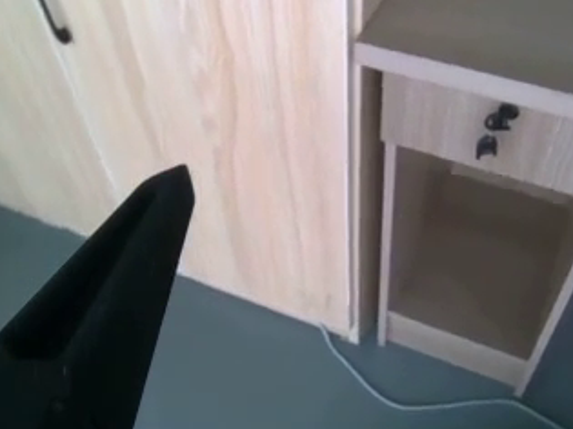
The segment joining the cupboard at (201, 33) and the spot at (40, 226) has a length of 76.6 cm.
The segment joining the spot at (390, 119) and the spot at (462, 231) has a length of 48.8 cm.
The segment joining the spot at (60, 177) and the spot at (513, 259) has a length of 81.2 cm.
